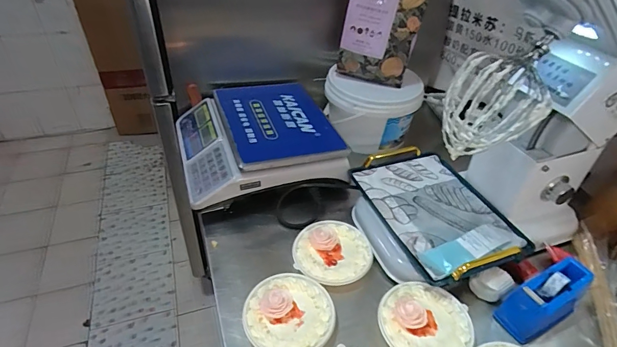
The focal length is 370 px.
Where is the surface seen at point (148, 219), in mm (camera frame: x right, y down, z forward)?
(-730, 211, 1708)

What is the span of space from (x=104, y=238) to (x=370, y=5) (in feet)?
4.744

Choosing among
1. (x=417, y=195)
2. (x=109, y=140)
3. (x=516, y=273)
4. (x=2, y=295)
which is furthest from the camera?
(x=109, y=140)

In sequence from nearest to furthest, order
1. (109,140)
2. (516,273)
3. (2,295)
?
(516,273)
(2,295)
(109,140)

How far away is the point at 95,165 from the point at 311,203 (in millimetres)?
1603

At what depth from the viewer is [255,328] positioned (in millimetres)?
545

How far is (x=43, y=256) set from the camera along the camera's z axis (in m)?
1.542

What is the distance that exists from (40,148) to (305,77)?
171.9 centimetres

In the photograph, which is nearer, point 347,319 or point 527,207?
point 347,319

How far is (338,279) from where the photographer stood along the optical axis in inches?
24.21

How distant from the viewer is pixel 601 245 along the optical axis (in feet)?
2.255

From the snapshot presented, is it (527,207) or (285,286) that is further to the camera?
(527,207)

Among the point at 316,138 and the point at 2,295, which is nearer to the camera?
the point at 316,138

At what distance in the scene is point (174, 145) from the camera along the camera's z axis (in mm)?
984

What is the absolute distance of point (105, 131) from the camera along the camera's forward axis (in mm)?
2115

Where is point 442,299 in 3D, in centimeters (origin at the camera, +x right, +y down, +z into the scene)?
(21.2, 20.0, 59.4)

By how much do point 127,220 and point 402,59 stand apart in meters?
1.411

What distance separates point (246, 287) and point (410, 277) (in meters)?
0.277

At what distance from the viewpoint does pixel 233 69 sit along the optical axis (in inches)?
43.09

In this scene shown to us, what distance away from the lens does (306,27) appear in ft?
4.772

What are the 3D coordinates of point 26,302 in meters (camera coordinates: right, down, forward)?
(-1.039, 0.478, 1.381)

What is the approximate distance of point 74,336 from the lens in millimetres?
1293

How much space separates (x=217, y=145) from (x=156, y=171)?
4.373 feet
